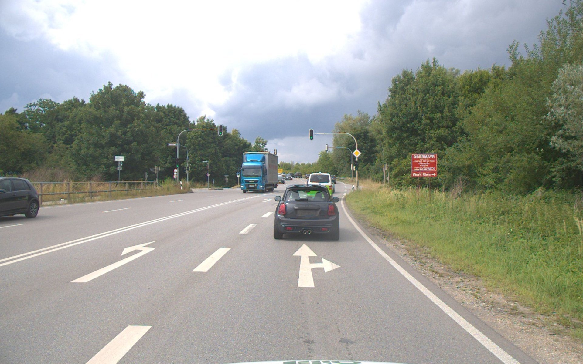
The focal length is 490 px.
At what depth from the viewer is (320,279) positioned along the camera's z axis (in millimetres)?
7648

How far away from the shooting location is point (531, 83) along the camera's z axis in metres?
19.4

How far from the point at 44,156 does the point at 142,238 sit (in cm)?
3620

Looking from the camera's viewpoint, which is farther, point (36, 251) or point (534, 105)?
point (534, 105)

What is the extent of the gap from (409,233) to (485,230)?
2435mm

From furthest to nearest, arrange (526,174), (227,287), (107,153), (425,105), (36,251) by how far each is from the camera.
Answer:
(107,153), (425,105), (526,174), (36,251), (227,287)

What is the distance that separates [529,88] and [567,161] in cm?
300

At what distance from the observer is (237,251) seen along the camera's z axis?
10.5 meters

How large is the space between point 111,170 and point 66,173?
194 inches

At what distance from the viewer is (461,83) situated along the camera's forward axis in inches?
1746

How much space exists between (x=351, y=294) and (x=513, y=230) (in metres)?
6.47

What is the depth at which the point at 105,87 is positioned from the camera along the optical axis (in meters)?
48.3

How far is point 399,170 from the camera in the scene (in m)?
41.0

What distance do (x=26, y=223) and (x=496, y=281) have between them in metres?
14.9

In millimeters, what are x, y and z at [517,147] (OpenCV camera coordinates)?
(8404, -1155, 18633)

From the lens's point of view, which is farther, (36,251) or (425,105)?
(425,105)

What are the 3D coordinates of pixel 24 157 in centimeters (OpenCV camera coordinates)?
(-2286, -172, 4123)

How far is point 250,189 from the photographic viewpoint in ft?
162

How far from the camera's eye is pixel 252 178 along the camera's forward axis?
162 feet

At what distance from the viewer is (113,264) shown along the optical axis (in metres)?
8.70

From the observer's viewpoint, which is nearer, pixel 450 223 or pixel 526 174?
pixel 450 223

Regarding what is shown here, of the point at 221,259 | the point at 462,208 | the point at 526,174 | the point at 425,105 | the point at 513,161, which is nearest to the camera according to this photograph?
the point at 221,259

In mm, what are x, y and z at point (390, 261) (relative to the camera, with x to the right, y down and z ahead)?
(1826, 1516, 9501)
